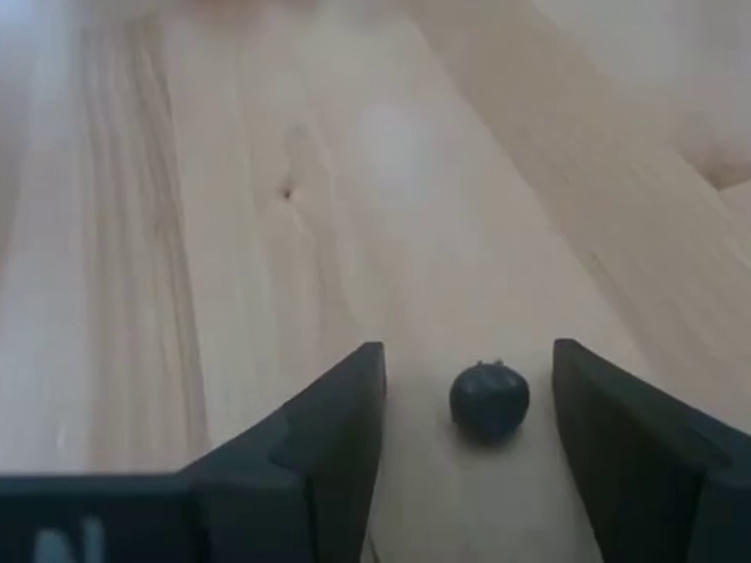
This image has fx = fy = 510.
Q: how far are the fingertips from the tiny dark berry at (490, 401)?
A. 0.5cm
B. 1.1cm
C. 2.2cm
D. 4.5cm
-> C
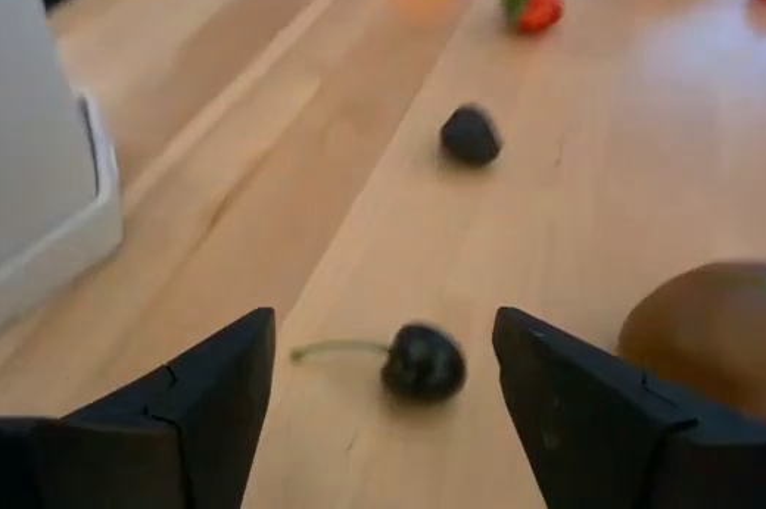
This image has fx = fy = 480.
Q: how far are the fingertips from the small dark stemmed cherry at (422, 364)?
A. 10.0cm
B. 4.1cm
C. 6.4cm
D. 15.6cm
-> B
